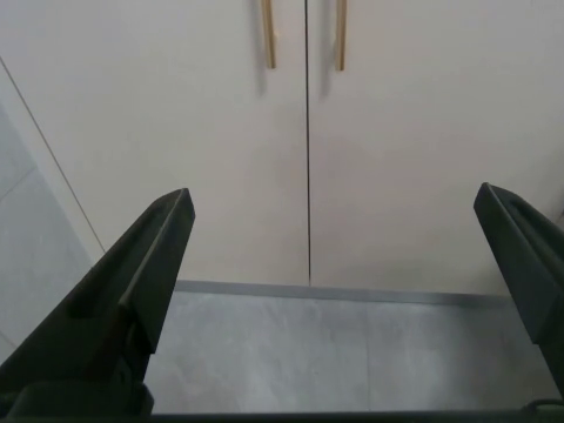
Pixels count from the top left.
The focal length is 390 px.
From the lens, point x=76, y=169 is about 64.5 cm away.
Between point x=54, y=127 and point x=241, y=45, the more distant from the lens is point x=54, y=127.
The distance between the camera and point x=15, y=287 comes out to 62.7 cm.
The camera depth at point x=448, y=402 is 71.7 cm.
Between point x=15, y=287 and point x=44, y=182, the distance is 17.4 cm.
